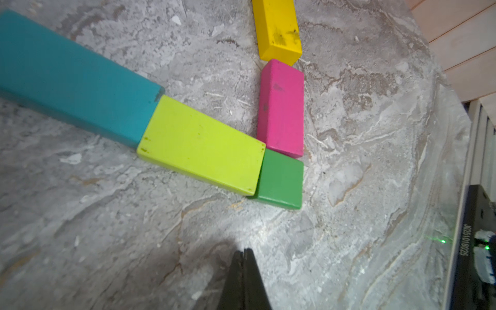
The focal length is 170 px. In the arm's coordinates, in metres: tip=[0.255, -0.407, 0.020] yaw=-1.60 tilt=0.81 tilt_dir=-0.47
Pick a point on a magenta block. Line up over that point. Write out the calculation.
Magenta block: at (279, 130)
Where the gripper would land: (240, 255)
Error right in the picture ~ 0.019 m
Error up in the picture ~ 0.068 m
Picture right, in the arm's axes = (cos(yaw), sin(yaw)) = (cos(-1.60), sin(-1.60)) = (-0.029, -1.000)
Picture up, in the arm's axes = (-sin(yaw), cos(yaw)) = (1.000, -0.029)
Move = error right * picture right + error up * picture up = 0.019 * (-0.029, -1.000) + 0.068 * (1.000, -0.029) = (0.067, -0.021) m
Target = tip + move = (0.255, -0.407) + (0.067, -0.021) = (0.322, -0.428) m
Length of the move = sqrt(0.067**2 + (-0.021)**2) = 0.070 m
Lined up before moving (within 0.02 m)? 0.070 >= 0.02, so no
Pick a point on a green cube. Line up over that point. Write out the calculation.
Green cube: at (279, 186)
Where the gripper would land: (240, 255)
Error right in the picture ~ 0.018 m
Error up in the picture ~ 0.036 m
Picture right, in the arm's axes = (cos(yaw), sin(yaw)) = (cos(-1.60), sin(-1.60)) = (-0.029, -1.000)
Picture up, in the arm's axes = (-sin(yaw), cos(yaw)) = (1.000, -0.029)
Move = error right * picture right + error up * picture up = 0.018 * (-0.029, -1.000) + 0.036 * (1.000, -0.029) = (0.035, -0.019) m
Target = tip + move = (0.255, -0.407) + (0.035, -0.019) = (0.290, -0.426) m
Length of the move = sqrt(0.035**2 + (-0.019)**2) = 0.040 m
Lined up before moving (within 0.02 m)? 0.040 >= 0.02, so no
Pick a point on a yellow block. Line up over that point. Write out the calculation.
Yellow block: at (186, 142)
Where the gripper would land: (240, 255)
Error right in the picture ~ -0.036 m
Error up in the picture ~ 0.053 m
Picture right, in the arm's axes = (cos(yaw), sin(yaw)) = (cos(-1.60), sin(-1.60)) = (-0.029, -1.000)
Picture up, in the arm's axes = (-sin(yaw), cos(yaw)) = (1.000, -0.029)
Move = error right * picture right + error up * picture up = -0.036 * (-0.029, -1.000) + 0.053 * (1.000, -0.029) = (0.054, 0.034) m
Target = tip + move = (0.255, -0.407) + (0.054, 0.034) = (0.309, -0.373) m
Length of the move = sqrt(0.054**2 + 0.034**2) = 0.064 m
Lined up before moving (within 0.02 m)? 0.064 >= 0.02, so no
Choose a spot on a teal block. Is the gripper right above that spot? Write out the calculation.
Teal block: at (57, 78)
Where the gripper would land: (240, 255)
Error right in the picture ~ -0.084 m
Error up in the picture ~ 0.072 m
Picture right, in the arm's axes = (cos(yaw), sin(yaw)) = (cos(-1.60), sin(-1.60)) = (-0.029, -1.000)
Picture up, in the arm's axes = (-sin(yaw), cos(yaw)) = (1.000, -0.029)
Move = error right * picture right + error up * picture up = -0.084 * (-0.029, -1.000) + 0.072 * (1.000, -0.029) = (0.074, 0.082) m
Target = tip + move = (0.255, -0.407) + (0.074, 0.082) = (0.329, -0.325) m
Length of the move = sqrt(0.074**2 + 0.082**2) = 0.110 m
Lined up (within 0.02 m)? 0.110 >= 0.02, so no
